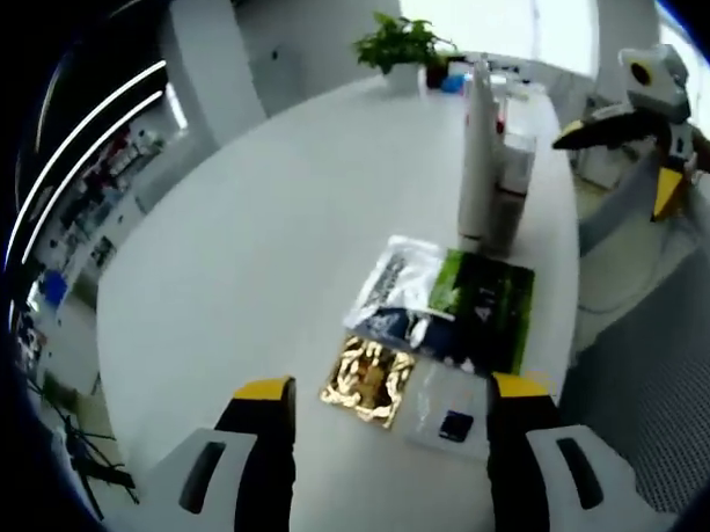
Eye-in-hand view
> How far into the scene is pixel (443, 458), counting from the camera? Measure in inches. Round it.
5 in
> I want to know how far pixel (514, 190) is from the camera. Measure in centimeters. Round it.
16 cm
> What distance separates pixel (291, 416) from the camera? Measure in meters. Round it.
0.09 m
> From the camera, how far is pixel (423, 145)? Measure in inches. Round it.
16 in
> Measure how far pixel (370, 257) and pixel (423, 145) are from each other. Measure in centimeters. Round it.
29 cm
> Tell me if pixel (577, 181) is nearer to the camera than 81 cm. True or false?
false
